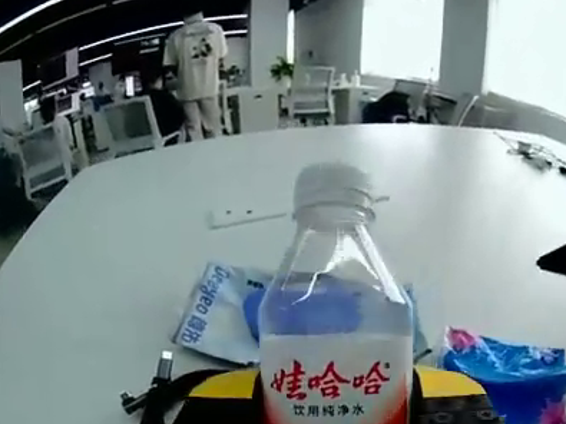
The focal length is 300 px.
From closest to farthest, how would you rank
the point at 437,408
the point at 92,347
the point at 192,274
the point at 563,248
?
the point at 437,408 → the point at 563,248 → the point at 92,347 → the point at 192,274

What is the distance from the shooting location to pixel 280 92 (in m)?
3.028

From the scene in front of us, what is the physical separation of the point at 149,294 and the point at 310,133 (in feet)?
2.462

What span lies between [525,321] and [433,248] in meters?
0.155

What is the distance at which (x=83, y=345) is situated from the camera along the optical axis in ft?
0.793

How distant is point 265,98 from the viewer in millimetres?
3003

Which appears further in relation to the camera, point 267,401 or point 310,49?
point 310,49

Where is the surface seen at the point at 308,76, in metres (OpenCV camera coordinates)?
(0.234, -1.458, 3.025)

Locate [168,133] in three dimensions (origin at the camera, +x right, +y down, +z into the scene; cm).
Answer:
(-85.8, -58.5, 209.0)

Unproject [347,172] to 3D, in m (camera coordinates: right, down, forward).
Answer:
(0.024, -0.015, 0.110)

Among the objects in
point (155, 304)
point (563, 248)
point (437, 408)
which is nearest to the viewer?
point (437, 408)

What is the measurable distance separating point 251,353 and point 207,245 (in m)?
0.189

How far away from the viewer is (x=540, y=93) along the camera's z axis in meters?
1.606

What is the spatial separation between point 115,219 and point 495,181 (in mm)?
791

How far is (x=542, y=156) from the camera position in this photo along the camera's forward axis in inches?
29.28

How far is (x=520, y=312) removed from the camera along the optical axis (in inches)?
9.22

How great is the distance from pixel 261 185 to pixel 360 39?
433.2 centimetres

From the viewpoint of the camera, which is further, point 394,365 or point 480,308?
point 480,308

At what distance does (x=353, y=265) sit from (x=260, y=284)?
22.1 cm

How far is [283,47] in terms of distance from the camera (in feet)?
16.516

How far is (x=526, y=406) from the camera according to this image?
5.32 inches

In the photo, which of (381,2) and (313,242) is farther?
(381,2)

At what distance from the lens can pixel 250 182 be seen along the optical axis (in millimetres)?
584
